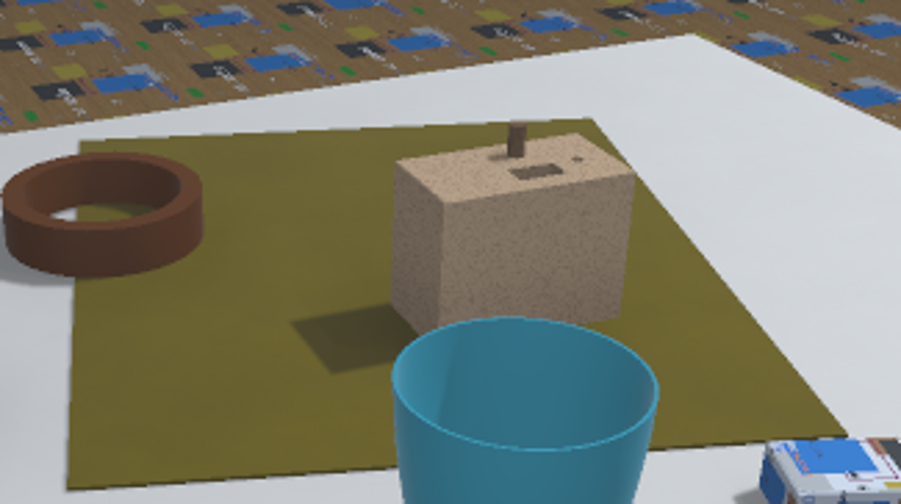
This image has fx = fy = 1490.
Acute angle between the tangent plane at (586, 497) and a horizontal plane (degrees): 84
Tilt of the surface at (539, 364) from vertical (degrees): 5
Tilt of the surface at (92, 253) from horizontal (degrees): 90
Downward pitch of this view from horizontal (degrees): 25
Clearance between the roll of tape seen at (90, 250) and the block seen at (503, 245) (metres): 0.106
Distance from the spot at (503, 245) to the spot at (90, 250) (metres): 0.191
